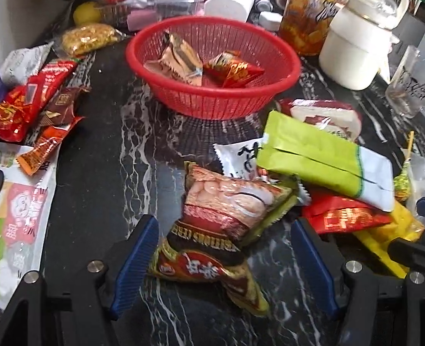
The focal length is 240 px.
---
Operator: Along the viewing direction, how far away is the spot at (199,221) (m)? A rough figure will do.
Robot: 0.12
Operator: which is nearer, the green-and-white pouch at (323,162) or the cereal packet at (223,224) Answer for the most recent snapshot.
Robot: cereal packet
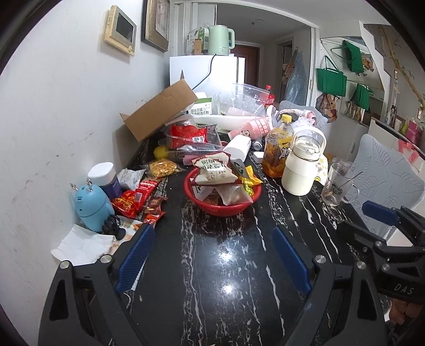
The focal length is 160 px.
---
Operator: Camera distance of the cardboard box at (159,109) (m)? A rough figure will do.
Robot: 0.45
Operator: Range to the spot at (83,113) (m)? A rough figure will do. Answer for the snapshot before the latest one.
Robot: 0.22
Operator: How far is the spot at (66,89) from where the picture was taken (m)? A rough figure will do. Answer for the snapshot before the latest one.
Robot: 0.23
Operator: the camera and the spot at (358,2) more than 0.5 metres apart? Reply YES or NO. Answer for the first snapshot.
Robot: NO
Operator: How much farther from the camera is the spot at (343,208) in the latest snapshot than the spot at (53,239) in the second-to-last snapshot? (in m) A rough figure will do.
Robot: 0.23
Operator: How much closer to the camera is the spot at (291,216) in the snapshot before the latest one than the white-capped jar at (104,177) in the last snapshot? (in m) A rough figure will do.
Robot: 0.14
